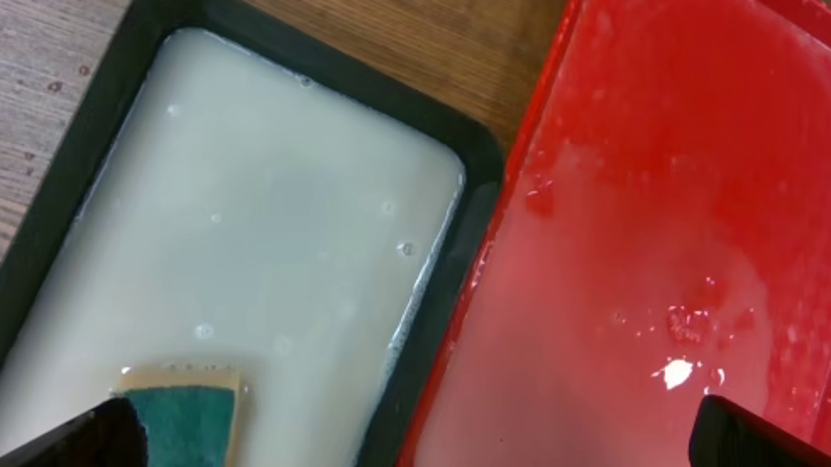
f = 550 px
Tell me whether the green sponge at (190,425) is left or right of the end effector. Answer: left
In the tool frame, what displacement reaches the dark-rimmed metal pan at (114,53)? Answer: left by 13.7 centimetres, then up by 3.7 centimetres, then forward by 18.4 centimetres
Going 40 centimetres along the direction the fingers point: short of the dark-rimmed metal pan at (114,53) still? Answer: no
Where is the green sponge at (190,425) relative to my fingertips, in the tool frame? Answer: left by 10.7 centimetres, then down by 12.1 centimetres, then forward by 11.9 centimetres
